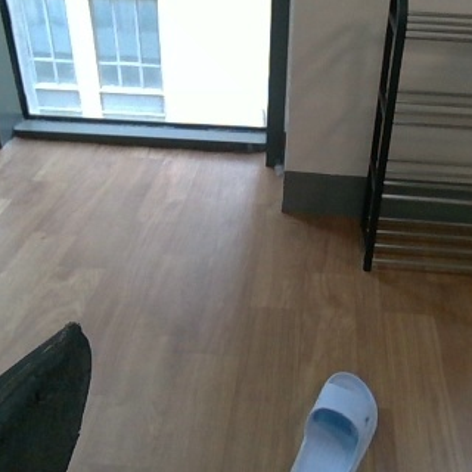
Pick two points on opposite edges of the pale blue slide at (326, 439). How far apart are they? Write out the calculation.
True size ≈ 7.9 cm
Endpoints: (305, 429), (362, 456)
Apparent size = sqrt((362 - 305)^2 + (456 - 429)^2) = 63 px
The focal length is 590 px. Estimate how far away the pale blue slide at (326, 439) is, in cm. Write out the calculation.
Depth = focal length * true size / apparent size = 590 * 7.9 / 63 = 74.0 cm
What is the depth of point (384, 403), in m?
0.841
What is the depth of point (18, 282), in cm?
107.9
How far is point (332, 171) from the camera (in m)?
1.250
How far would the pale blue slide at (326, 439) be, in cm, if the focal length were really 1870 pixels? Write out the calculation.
Depth = focal length * true size / apparent size = 1870 * 7.9 / 63 = 234.5 cm
